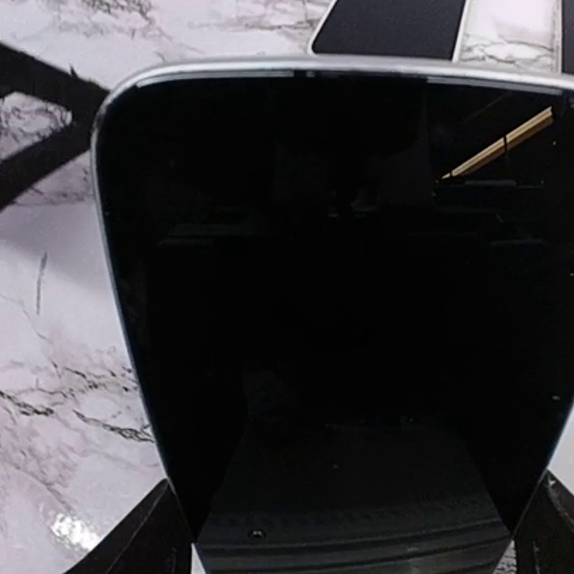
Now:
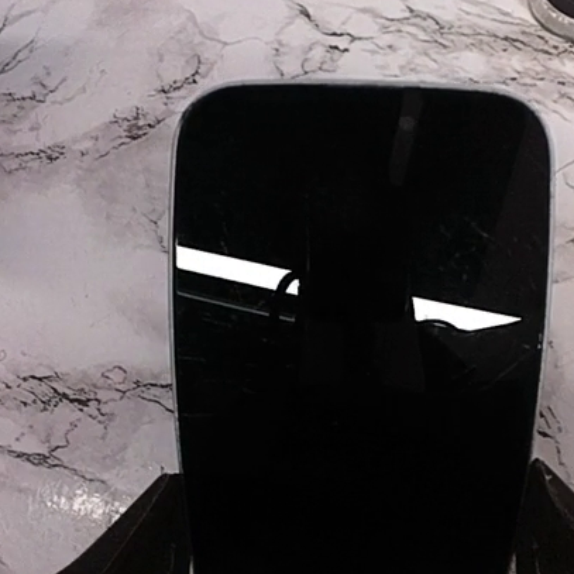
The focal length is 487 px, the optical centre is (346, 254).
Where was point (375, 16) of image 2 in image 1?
hidden
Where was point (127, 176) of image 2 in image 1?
hidden
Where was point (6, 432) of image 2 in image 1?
[105, 409]
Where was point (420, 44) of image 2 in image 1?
hidden
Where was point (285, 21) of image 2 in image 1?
hidden
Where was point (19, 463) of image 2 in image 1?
[111, 435]
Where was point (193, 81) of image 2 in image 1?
hidden
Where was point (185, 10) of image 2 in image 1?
hidden
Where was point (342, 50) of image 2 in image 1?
hidden
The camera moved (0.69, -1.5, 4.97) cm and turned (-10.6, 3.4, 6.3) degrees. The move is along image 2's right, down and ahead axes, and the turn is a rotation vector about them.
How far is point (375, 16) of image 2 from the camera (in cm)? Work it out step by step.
In image 1: hidden, so can't triangulate
Depth ≈ 15.9 cm
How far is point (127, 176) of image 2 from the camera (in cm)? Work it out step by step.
In image 1: hidden, so can't triangulate
Depth ≈ 13.8 cm
